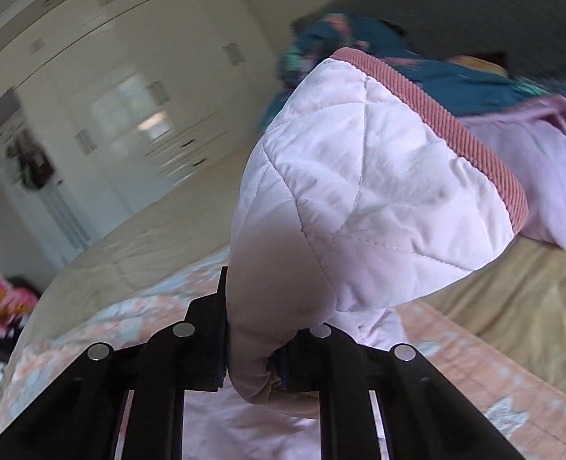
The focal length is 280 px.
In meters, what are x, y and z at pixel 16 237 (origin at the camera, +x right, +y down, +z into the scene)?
(-2.844, 0.164, 1.967)

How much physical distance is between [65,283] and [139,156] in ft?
4.93

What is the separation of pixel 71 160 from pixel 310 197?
8.811 ft

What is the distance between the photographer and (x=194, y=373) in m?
0.06

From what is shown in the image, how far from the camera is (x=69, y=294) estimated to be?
0.87 metres

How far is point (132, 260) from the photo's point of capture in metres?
0.88

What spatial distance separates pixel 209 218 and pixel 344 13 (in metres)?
0.99

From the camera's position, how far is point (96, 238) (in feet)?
8.72

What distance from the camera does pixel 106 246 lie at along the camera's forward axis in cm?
119.4

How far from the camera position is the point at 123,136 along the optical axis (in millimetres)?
2059

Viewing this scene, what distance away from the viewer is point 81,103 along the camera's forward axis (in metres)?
1.78

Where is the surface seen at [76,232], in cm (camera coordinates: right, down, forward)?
(-234.1, 7.2, 254.6)

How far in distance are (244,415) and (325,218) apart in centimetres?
25.0

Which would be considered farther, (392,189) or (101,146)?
(101,146)

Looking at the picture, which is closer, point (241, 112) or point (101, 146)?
point (101, 146)

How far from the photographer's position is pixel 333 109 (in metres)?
0.12

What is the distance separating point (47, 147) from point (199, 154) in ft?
4.89

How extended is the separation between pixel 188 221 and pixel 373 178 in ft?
3.03

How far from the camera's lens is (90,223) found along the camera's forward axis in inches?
101.22

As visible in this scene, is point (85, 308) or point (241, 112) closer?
point (85, 308)

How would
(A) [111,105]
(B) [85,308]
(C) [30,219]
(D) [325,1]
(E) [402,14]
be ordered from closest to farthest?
(B) [85,308] → (E) [402,14] → (D) [325,1] → (A) [111,105] → (C) [30,219]

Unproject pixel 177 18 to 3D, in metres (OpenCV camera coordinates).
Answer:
(-0.910, -1.919, 1.861)

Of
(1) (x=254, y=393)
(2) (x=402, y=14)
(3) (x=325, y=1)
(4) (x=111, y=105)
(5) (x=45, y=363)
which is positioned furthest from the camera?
(4) (x=111, y=105)
